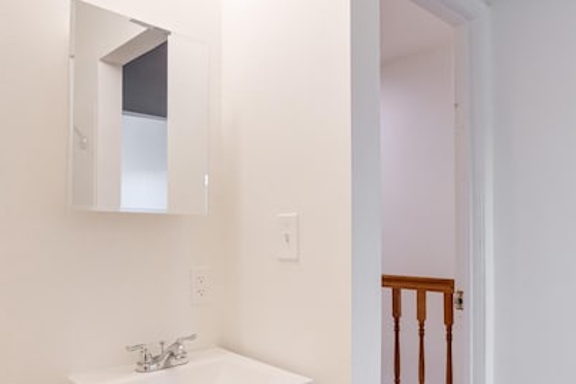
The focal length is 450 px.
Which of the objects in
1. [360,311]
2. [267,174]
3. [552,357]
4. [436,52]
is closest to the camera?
[360,311]

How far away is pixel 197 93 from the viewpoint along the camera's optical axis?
147 centimetres

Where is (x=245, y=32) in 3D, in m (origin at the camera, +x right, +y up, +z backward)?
(-0.14, 0.52, -1.56)

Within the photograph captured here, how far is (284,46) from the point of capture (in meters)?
1.41

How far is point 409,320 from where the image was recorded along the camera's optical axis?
10.7ft

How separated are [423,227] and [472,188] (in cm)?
142

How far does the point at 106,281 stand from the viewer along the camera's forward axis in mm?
1278

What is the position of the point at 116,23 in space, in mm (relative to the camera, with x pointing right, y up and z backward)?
(-486, 471, -1314)

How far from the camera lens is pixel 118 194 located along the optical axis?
125 cm

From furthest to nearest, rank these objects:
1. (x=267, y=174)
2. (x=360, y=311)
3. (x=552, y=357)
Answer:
1. (x=552, y=357)
2. (x=267, y=174)
3. (x=360, y=311)

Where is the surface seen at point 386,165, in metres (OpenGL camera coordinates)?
(0.76, 0.20, -3.61)

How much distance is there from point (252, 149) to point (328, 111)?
13.0 inches

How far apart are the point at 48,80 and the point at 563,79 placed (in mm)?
1804

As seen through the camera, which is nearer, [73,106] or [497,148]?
[73,106]

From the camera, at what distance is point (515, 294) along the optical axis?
1870 mm

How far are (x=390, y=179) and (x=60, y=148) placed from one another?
273cm

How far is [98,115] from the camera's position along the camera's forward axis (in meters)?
1.27

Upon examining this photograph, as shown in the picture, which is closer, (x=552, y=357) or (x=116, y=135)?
(x=116, y=135)

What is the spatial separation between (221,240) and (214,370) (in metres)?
0.45

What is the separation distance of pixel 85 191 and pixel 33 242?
0.19 meters

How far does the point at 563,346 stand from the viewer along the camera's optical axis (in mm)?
1721

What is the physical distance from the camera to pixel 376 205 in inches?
48.9

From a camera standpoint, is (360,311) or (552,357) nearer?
(360,311)
